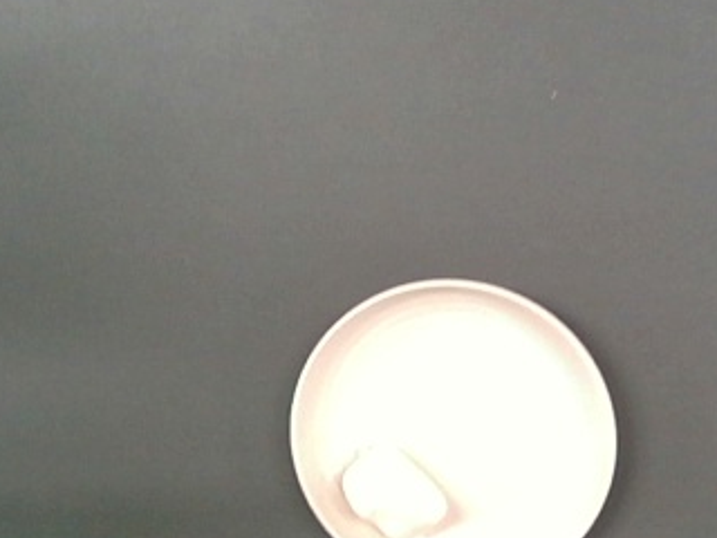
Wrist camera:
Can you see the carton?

No

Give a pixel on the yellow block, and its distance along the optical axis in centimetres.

I can't see the yellow block here.

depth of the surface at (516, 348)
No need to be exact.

About 52 cm.

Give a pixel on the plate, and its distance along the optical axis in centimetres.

(509, 400), 52 cm

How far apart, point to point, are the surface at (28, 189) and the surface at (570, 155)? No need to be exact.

Around 33 cm, point to point.

